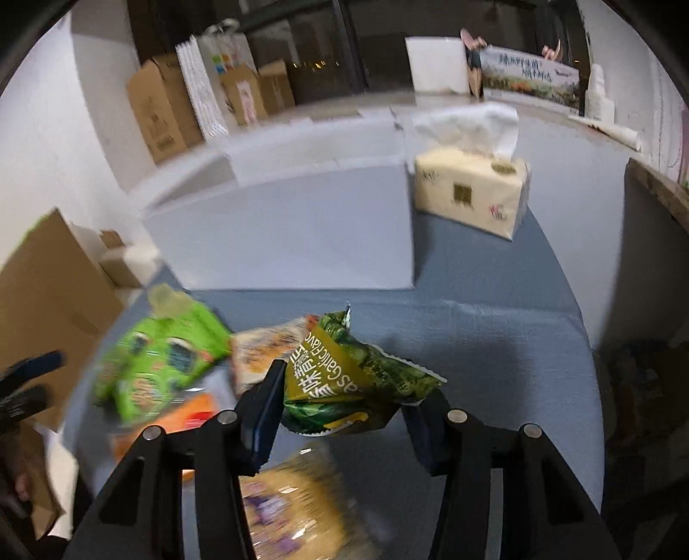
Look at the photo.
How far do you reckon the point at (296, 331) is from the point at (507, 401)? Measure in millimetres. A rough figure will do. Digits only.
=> 168
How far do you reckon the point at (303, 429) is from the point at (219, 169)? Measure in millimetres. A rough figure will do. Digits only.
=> 405
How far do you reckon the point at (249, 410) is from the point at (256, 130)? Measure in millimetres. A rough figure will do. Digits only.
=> 531
